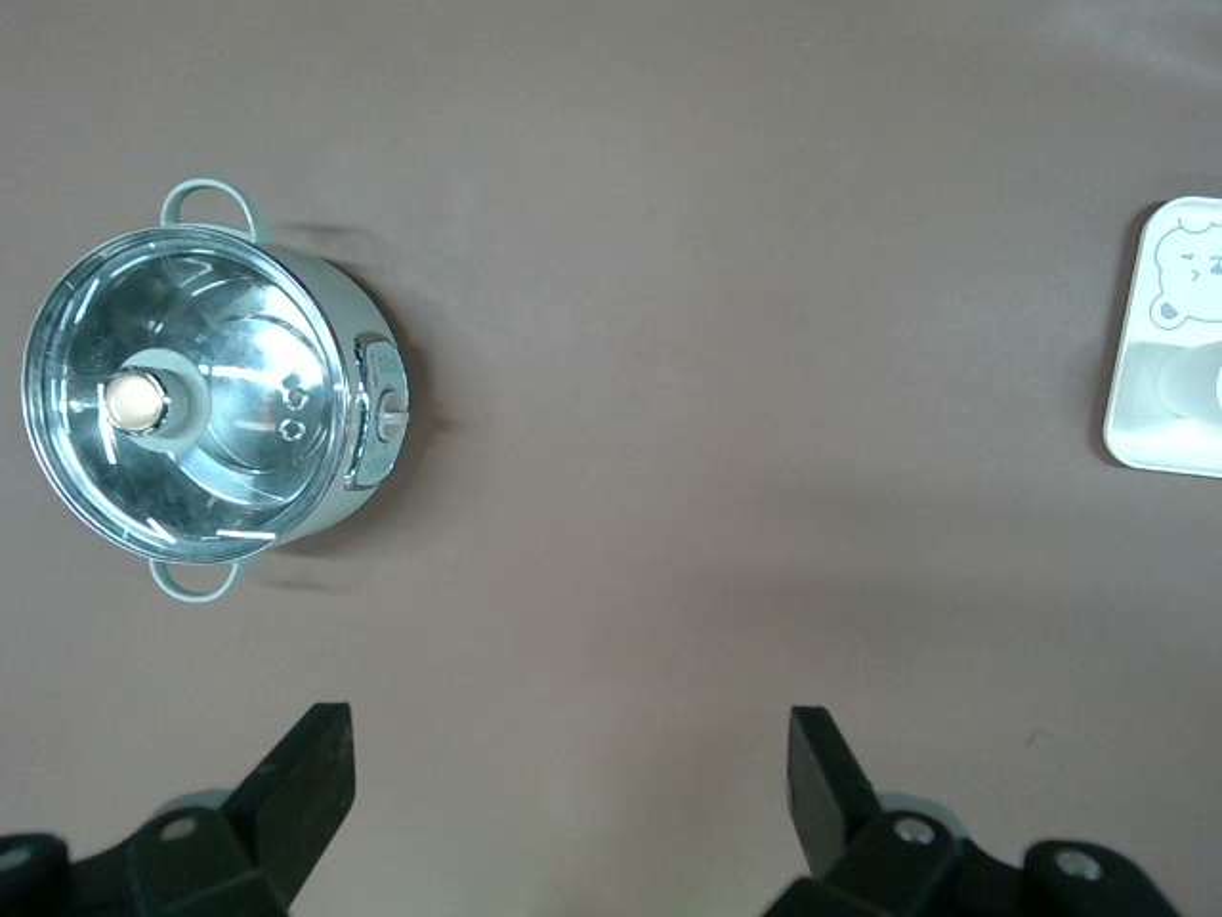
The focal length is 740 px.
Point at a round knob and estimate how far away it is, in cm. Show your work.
Position in the image: (132, 396)
Opposite edges: (105, 402), (168, 402)
Size in pixels = 168 - 105 = 63 px
Physical size ≈ 4.0 cm
Distance from the camera = focal length × physical size / size in pixels = 740 × 4.0 / 63 = 47.0 cm
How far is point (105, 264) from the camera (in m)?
0.520
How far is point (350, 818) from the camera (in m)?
0.703
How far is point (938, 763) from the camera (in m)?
0.663
